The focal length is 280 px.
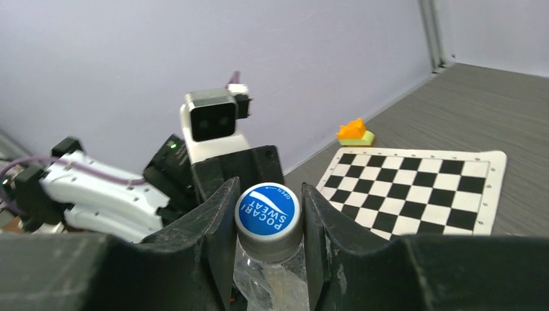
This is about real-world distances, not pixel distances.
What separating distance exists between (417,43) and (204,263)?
2.945ft

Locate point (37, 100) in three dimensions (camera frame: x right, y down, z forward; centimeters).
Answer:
(-50.3, -11.7, 58.4)

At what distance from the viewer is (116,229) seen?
371 millimetres

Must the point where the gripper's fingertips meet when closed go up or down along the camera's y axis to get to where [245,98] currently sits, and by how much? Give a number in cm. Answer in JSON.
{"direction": "up", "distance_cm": 6.9}

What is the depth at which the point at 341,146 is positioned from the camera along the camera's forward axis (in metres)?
0.717

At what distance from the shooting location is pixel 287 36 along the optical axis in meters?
0.678

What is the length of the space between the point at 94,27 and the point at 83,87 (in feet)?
0.420

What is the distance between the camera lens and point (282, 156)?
81.2 centimetres

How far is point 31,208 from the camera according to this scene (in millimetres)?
367

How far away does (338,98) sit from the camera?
31.02 inches

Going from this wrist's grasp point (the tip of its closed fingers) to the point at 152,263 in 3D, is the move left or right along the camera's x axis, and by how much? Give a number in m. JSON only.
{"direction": "left", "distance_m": 0.017}

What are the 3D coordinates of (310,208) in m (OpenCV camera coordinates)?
(0.013, 0.020, 0.106)

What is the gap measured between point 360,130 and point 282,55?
0.874 feet

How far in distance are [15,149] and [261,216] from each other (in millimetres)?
743

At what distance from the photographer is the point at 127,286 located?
0.043 m

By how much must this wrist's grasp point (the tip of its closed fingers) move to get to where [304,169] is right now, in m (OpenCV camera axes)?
(0.076, 0.017, 0.572)

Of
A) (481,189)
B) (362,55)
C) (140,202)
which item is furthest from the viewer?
(362,55)

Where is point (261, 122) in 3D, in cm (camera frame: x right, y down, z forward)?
(-3.8, -9.1, 75.1)

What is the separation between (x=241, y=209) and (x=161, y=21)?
606mm

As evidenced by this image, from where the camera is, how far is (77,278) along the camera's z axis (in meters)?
0.032

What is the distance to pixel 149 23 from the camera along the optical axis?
0.583m

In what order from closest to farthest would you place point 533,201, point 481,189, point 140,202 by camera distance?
point 140,202 < point 533,201 < point 481,189

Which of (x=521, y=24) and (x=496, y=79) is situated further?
(x=496, y=79)

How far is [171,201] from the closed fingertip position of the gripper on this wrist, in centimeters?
21.8

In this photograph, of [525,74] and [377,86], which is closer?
[525,74]

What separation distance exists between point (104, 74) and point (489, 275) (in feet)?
2.351

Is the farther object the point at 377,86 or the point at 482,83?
the point at 377,86
